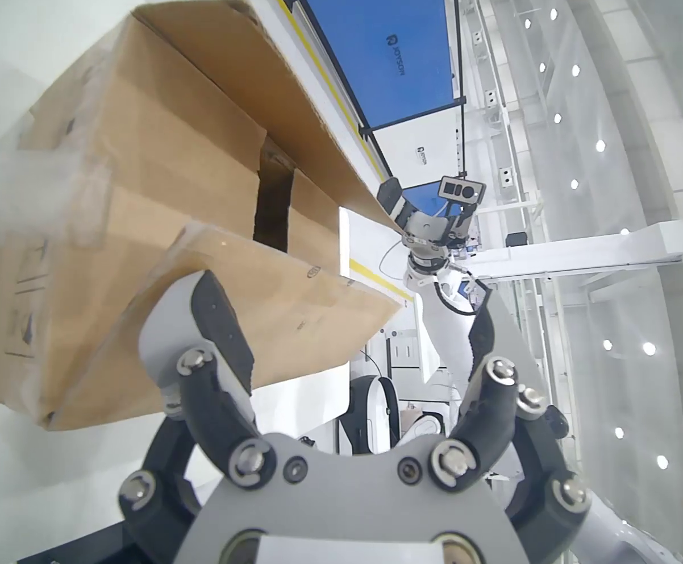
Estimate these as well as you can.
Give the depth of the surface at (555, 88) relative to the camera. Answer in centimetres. 455.9 cm.
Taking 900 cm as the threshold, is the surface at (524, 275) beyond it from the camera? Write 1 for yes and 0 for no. 0
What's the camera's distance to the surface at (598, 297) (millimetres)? 4848 mm.
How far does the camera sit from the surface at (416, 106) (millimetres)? 2760 mm.
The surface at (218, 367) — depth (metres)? 0.083 m.
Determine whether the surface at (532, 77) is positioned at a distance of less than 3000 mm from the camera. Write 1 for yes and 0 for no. 0
